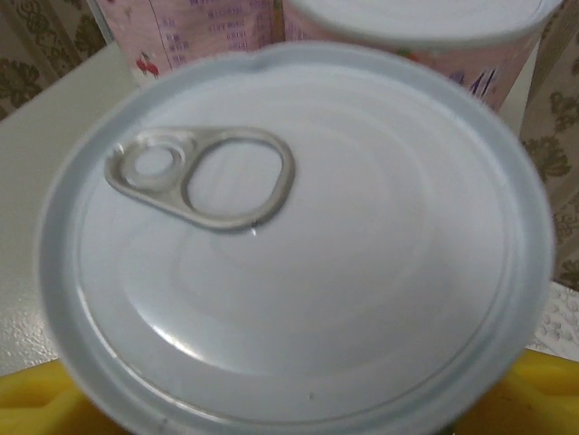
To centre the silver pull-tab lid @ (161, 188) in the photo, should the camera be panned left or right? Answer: left
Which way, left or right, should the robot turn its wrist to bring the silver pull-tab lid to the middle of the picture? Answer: left
